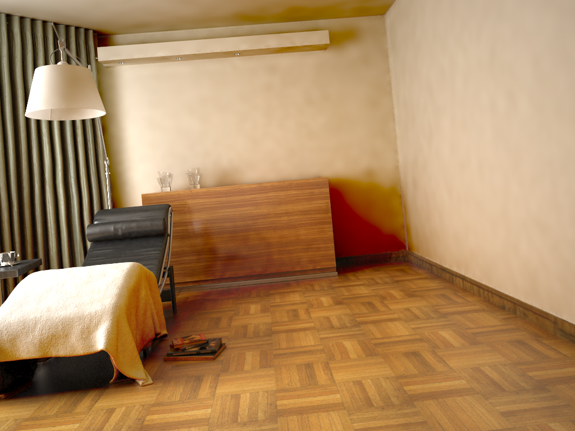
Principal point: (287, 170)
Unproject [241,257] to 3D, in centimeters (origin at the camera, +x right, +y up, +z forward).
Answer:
(-41, -78, 443)

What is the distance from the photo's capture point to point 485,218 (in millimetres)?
3149

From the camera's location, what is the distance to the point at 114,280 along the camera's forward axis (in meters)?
2.55

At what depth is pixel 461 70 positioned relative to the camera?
3.31 meters

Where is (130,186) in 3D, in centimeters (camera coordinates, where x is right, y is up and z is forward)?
(-153, -15, 483)

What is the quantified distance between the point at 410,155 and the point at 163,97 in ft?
8.02

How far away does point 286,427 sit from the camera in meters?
1.78

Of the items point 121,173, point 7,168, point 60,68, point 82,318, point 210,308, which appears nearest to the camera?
point 82,318

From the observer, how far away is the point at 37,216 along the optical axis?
4.20 meters

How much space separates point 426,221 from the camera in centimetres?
430

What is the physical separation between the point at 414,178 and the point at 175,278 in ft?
7.65

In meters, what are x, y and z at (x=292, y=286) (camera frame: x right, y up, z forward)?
(0.04, -0.98, 4.20)

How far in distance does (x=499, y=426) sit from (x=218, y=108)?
150 inches

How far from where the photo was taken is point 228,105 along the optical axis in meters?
4.90

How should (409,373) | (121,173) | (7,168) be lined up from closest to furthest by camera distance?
(409,373)
(7,168)
(121,173)

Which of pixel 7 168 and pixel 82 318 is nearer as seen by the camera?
pixel 82 318

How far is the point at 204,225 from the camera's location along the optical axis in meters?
4.42

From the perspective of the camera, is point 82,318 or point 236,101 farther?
point 236,101

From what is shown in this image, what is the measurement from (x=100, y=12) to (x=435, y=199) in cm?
322

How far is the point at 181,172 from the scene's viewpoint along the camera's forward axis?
4.86 metres

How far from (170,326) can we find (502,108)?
247cm

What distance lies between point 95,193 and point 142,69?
1.30 m

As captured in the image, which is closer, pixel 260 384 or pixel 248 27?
pixel 260 384
